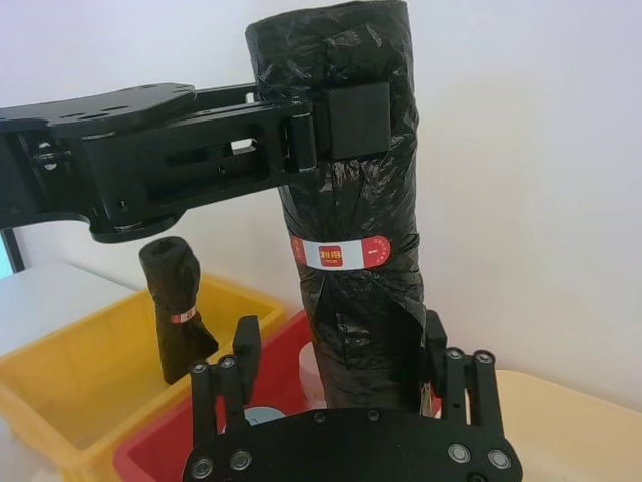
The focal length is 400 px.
Which one's nearer, the red-and-white label at column 339, row 254 or point column 59, row 398?
=> red-and-white label at column 339, row 254
With point column 152, row 143 as zero, what's the depth of point column 429, row 268 (meters)? Round it. Number only.
=> 0.28
How far away does point column 3, row 173 sit from the point where this was shot (meters)? Round it. Number only.
=> 0.10
Along the viewing direction, how far away is point column 6, row 160 (meters)? Round it. Number only.
=> 0.10
Between point column 395, row 247 and point column 229, row 97, what's closest to the camera?
=> point column 395, row 247
